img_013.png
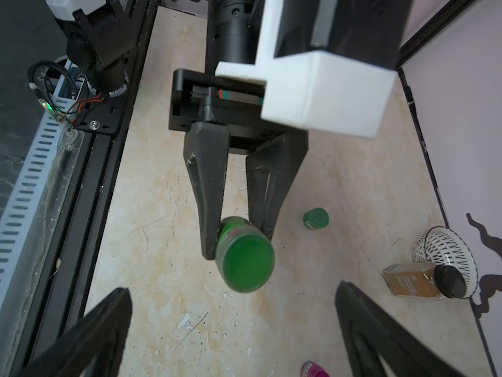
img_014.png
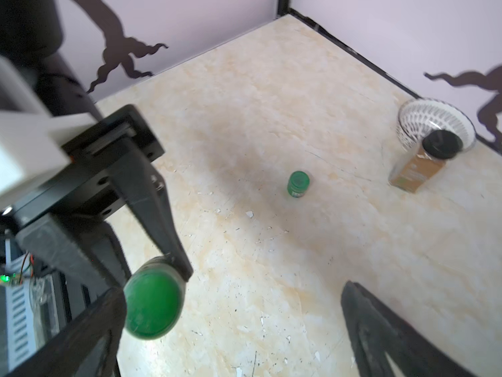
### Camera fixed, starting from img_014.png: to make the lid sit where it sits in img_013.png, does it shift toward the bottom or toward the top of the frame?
toward the bottom

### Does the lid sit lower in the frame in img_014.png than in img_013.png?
no

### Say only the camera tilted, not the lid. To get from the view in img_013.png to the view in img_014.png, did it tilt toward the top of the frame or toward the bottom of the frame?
toward the bottom of the frame

